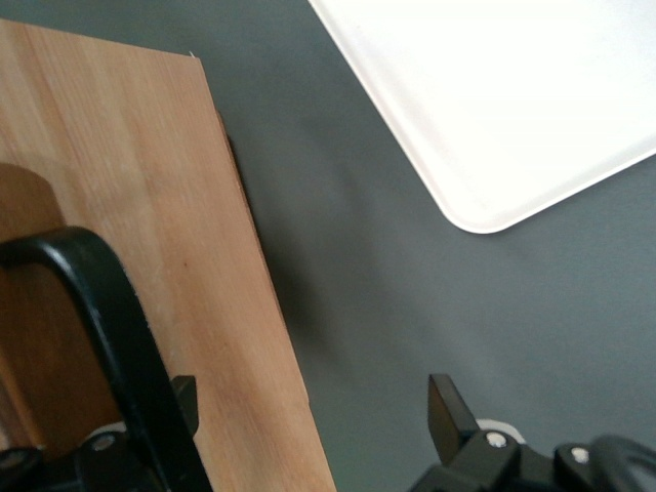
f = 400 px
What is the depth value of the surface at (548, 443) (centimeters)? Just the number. 35.1
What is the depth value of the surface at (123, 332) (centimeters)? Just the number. 10.1
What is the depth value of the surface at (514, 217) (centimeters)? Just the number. 30.4
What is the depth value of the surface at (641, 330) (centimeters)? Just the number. 29.4
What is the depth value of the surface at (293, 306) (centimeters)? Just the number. 42.7
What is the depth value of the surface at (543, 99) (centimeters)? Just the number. 27.4
